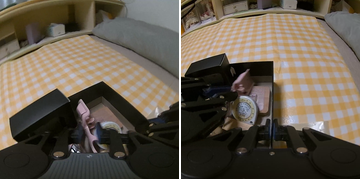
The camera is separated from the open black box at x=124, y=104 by 19 cm.
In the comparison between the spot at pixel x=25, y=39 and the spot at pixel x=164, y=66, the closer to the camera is the spot at pixel x=164, y=66.
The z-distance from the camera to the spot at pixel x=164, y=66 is 39 cm.
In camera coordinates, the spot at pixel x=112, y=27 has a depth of 53 cm.
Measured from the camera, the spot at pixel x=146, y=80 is 32 cm away.
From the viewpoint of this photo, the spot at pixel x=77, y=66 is 37 cm away.
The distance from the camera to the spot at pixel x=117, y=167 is 4 cm.
